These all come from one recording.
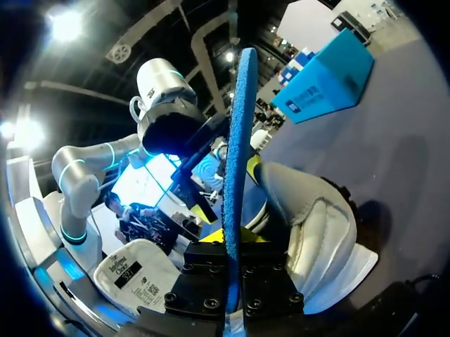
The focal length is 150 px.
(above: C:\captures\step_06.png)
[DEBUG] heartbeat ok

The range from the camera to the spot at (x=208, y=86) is 632.4 centimeters.
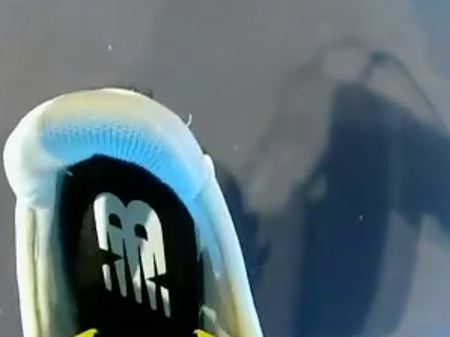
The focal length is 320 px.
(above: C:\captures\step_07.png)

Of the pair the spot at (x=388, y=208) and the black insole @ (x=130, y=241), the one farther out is the spot at (x=388, y=208).
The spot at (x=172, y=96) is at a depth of 18.4 centimeters.
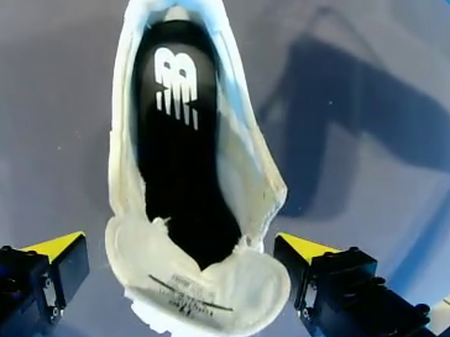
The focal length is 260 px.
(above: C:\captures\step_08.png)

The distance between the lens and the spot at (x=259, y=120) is 23.4 centimeters.
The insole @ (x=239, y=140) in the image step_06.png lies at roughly 7.4 centimeters from the camera.
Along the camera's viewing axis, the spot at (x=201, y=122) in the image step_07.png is 18.6 centimeters out.
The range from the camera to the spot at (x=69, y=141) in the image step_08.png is 19.9 centimeters.
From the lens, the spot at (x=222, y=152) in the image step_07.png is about 18.7 centimeters away.
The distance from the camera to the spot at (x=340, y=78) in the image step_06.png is 21.3 centimeters.
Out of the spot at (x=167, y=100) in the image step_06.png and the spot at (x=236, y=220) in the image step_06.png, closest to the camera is the spot at (x=236, y=220) in the image step_06.png.
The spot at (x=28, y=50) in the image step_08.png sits 17.4 centimeters from the camera.
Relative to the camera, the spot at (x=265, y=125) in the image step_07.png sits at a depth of 19.6 centimeters.
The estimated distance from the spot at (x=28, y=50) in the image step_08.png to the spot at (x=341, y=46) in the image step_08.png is 32.2 centimeters.
